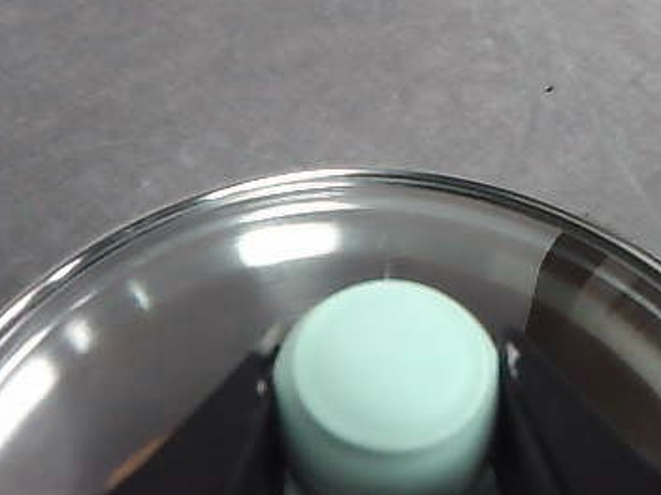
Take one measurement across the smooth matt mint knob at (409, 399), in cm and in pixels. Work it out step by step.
Real size ≈ 2.6 cm
Edge pixels: (277, 399), (496, 399)
Size in pixels = 496 - 277 = 219 px
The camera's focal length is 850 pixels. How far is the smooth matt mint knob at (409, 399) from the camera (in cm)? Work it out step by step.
Distance from the camera = focal length × real size / size in pixels = 850 × 2.6 / 219 = 10.1 cm
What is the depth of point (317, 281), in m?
0.177
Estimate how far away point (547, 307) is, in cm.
17.5
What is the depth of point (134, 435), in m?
0.161
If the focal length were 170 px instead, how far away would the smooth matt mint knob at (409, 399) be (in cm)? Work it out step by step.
Distance from the camera = focal length × real size / size in pixels = 170 × 2.6 / 219 = 2.0 cm
